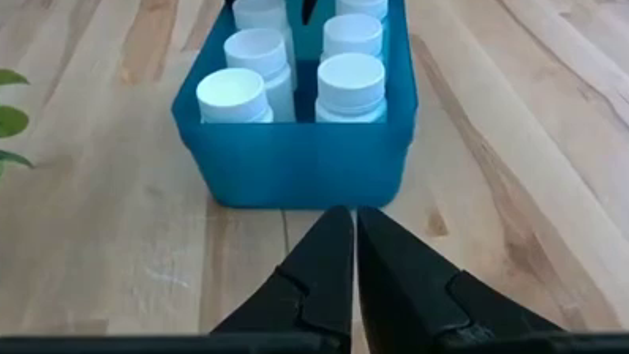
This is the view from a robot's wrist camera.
1. A curtain drawn sideways across the camera's view hides the cap at 231,87 sooner than the bottle at 351,101. Was it drawn from the right or left?
left
2. Interpolating halfway from the bottle at 351,101 toward the cap at 231,87, is the new point to the left or right of where you started?
left
